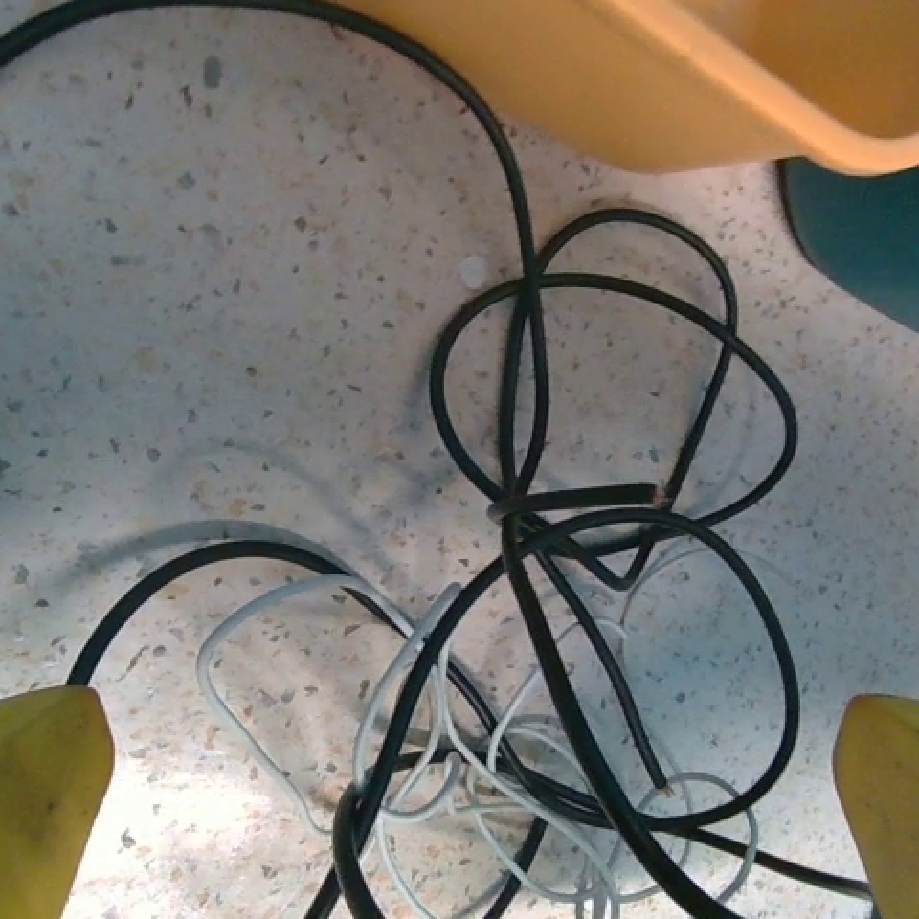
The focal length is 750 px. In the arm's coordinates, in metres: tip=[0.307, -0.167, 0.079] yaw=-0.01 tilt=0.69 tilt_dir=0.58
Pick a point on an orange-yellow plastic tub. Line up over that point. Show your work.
Orange-yellow plastic tub: pixel (862, 87)
Spot straight below the gripper: (283, 599)
Gap right in the image ≈ 0.111 m
Gap up in the image ≈ 0.105 m
Image right, in the arm's axes = (cos(yaw), sin(yaw)) = (cos(-0.01), sin(-0.01)) = (1.000, -0.010)
Image up, in the arm's axes = (-sin(yaw), cos(yaw)) = (0.010, 1.000)
Move = gap right × image right + gap up × image up = 0.111 × (1.000, -0.010) + 0.105 × (0.010, 1.000) = (0.112, 0.104) m
Goal = tip + move = (0.307, -0.167) + (0.112, 0.104) = (0.419, -0.063) m
Distance to move = √(0.112² + 0.104²) = 0.153 m
Lined up already (within 0.02 m)? 0.153 ≥ 0.02, so no
